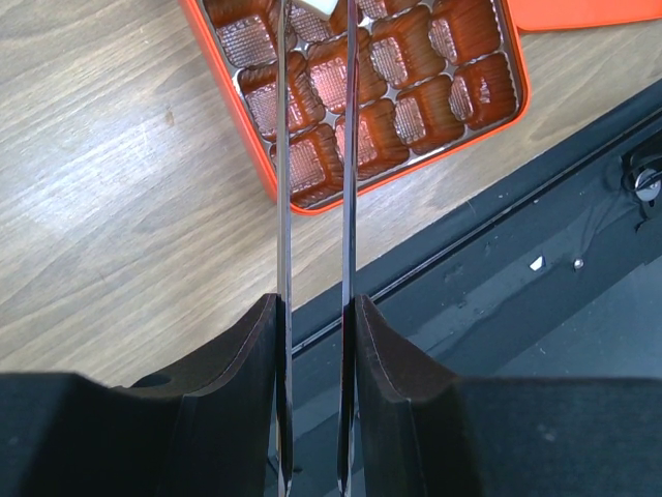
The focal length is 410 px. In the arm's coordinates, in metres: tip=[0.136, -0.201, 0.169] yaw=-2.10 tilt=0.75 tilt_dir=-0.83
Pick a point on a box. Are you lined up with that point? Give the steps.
Box: at (495, 126)
Spot straight below the gripper: (267, 245)
Offset right in the image ≈ 0.149 m
Offset up in the image ≈ 0.082 m
Image right, in the arm's axes = (cos(yaw), sin(yaw)) = (cos(-2.10), sin(-2.10)) = (-0.505, -0.863)
Image up, in the arm's axes = (-sin(yaw), cos(yaw)) = (0.863, -0.505)
Move = offset right · image right + offset up · image up = 0.149 · (-0.505, -0.863) + 0.082 · (0.863, -0.505) = (-0.004, -0.170) m
Goal = tip + move = (0.136, -0.201) + (-0.004, -0.170) = (0.132, -0.371) m
Length of the move = √((-0.004)² + (-0.170)²) = 0.170 m
Lined up (within 0.02 m)? 0.170 ≥ 0.02, so no
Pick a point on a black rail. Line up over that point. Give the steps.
Black rail: at (497, 269)
Spot straight below the gripper: (267, 245)
Offset right in the image ≈ 0.202 m
Offset up in the image ≈ -0.030 m
Image right, in the arm's axes = (cos(yaw), sin(yaw)) = (cos(-2.10), sin(-2.10)) = (-0.505, -0.863)
Image up, in the arm's axes = (-sin(yaw), cos(yaw)) = (0.863, -0.505)
Move = offset right · image right + offset up · image up = 0.202 · (-0.505, -0.863) + (-0.030) · (0.863, -0.505) = (-0.128, -0.159) m
Goal = tip + move = (0.136, -0.201) + (-0.128, -0.159) = (0.008, -0.360) m
Length of the move = √((-0.128)² + (-0.159)²) = 0.204 m
Lined up before the move (within 0.02 m)? 0.204 ≥ 0.02, so no
